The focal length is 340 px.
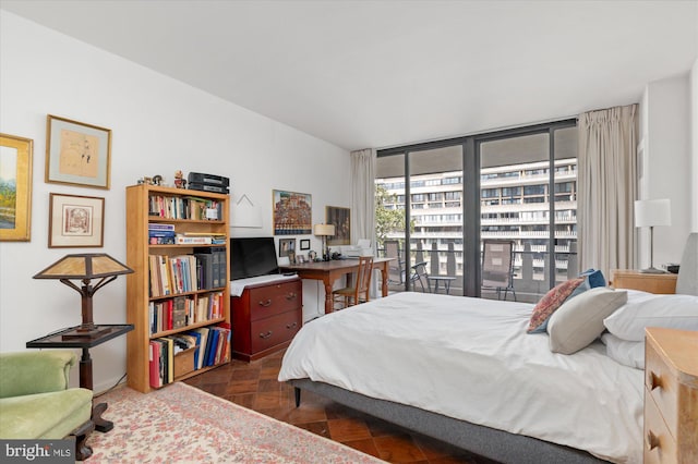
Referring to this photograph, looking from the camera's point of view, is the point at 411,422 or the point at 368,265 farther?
the point at 368,265

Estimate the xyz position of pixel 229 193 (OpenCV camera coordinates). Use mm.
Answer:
(-1234, -400, 3506)

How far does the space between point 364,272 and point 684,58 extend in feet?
11.7

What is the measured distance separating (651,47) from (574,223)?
216 centimetres

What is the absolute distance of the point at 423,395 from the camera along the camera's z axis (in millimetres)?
1677

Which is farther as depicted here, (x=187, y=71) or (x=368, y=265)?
(x=368, y=265)

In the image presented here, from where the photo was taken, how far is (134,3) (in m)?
2.07

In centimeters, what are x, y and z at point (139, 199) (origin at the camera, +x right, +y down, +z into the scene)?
(-160, -25, 259)

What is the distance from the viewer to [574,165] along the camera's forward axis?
4.24 meters

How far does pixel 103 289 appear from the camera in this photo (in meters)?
2.57

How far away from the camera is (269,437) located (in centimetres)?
196

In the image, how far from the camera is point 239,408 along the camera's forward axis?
2.28 m

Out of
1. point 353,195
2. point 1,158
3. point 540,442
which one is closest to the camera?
point 540,442

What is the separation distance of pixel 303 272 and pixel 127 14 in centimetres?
274

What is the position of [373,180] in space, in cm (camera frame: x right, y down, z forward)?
(40, -84, 548)

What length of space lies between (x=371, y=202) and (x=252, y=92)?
2.65 m

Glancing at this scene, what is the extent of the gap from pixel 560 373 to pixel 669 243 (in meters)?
2.76

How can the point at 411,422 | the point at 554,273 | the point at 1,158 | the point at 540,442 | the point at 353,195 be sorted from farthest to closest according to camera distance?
the point at 353,195 > the point at 554,273 > the point at 1,158 > the point at 411,422 > the point at 540,442

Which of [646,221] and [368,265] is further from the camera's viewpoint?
[368,265]

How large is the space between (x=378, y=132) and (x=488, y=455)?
13.0 feet

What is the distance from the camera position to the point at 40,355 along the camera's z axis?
5.71 ft

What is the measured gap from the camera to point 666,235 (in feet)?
10.3

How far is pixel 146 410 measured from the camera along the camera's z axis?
2277 millimetres
